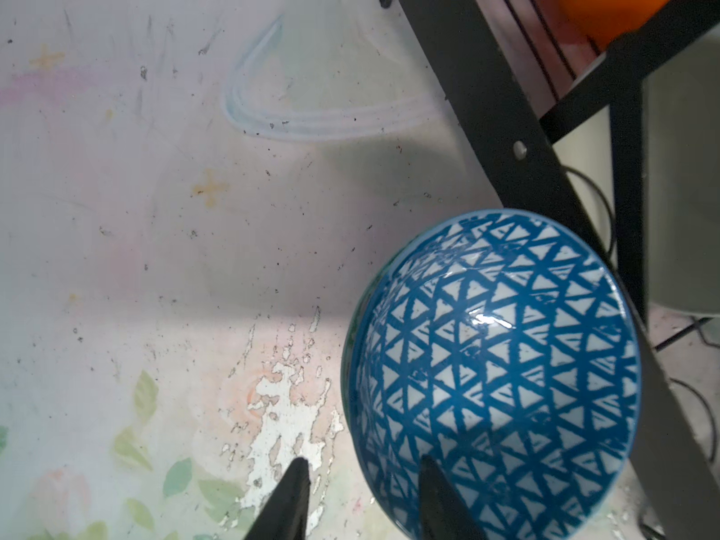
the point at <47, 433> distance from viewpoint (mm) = 193
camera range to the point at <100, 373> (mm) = 196
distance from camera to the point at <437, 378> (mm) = 146
